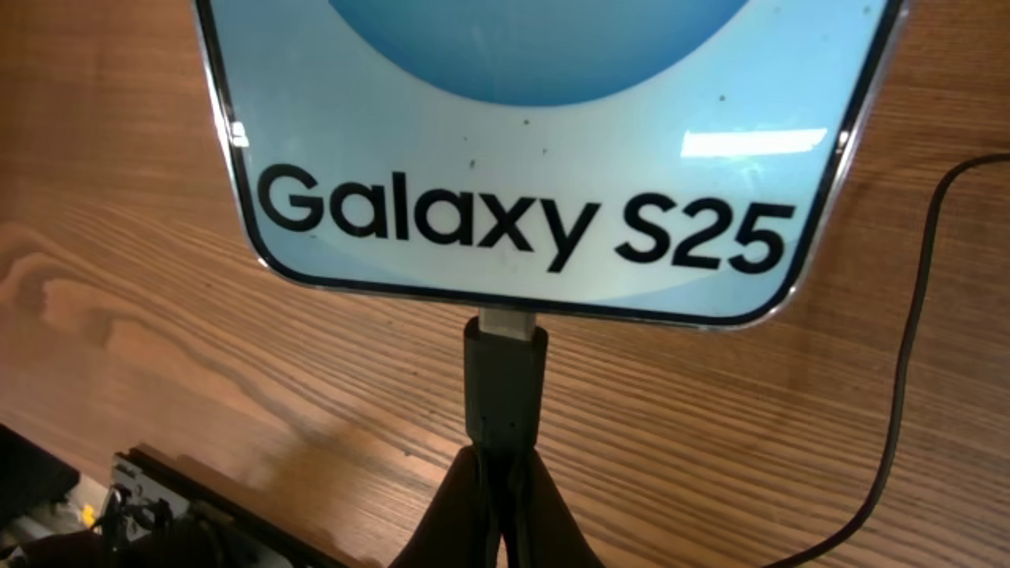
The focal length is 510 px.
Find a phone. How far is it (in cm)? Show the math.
Pixel: (570, 156)
Opposite edges: (228, 164), (848, 164)
Apparent span = 848 − 228 = 620 px
Physical span ≈ 7.1 cm
Distance from the camera = focal length × physical span ÷ apparent span = 510 × 7.1 ÷ 620 = 5.8 cm
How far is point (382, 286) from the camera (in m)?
0.069
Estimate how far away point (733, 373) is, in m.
0.297
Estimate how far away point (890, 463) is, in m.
0.265
